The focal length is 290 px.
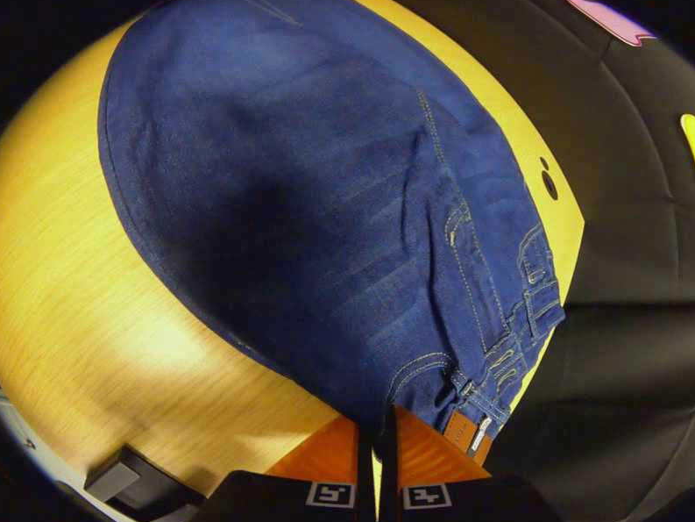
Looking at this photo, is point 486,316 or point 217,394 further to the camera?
point 486,316

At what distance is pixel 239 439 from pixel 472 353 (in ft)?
0.416

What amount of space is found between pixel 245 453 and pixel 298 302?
0.266 ft

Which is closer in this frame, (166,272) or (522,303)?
(166,272)

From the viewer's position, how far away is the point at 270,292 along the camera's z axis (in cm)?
10.2

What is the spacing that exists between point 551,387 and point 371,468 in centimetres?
59.9

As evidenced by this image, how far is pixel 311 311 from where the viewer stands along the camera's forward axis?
10.7 centimetres

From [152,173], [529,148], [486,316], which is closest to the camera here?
[152,173]

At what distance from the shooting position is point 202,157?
101 mm

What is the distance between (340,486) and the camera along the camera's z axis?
0.054 metres

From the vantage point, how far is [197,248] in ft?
0.312

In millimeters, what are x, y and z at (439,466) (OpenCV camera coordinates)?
(28, 75, 64)

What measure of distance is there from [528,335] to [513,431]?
0.453 m

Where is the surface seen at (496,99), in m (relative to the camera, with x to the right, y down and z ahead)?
(0.219, -0.297, 0.325)

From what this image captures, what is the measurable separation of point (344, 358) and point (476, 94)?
1.283ft

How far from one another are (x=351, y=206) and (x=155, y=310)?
0.320 ft

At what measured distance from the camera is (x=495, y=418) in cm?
13.4

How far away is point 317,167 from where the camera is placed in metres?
0.123

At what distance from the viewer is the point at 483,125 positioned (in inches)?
9.55

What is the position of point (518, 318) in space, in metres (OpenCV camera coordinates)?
(0.134, 0.048, 0.187)

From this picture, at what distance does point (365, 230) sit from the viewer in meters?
0.125

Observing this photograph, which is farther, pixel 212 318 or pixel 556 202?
pixel 556 202

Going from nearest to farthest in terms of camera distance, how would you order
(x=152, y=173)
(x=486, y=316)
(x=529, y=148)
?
(x=152, y=173) → (x=486, y=316) → (x=529, y=148)
